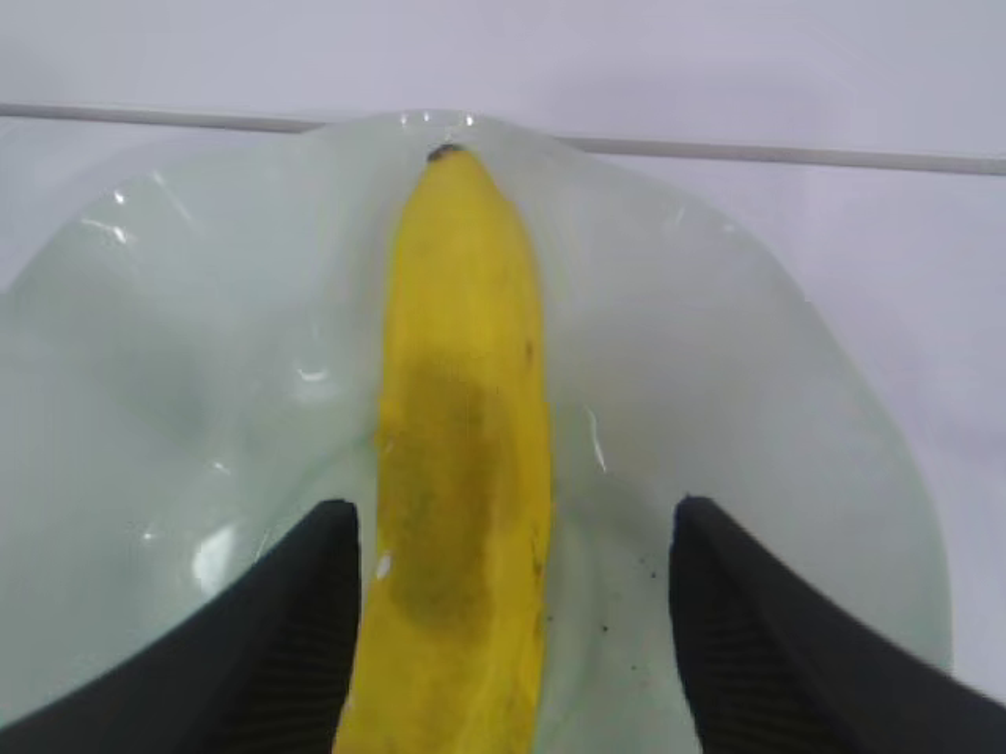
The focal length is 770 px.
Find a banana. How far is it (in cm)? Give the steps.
Pixel: (464, 456)
Edge pixels: (375, 448), (552, 468)
Size in the image = sqrt((552 - 375)**2 + (468 - 448)**2) = 178 px
True size ~ 4.0 cm
Distance = focal length * true size / size in the image = 770 * 4.0 / 178 = 17.3 cm
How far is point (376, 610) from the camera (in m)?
0.167
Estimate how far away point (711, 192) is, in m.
0.245
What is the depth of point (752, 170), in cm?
25.0
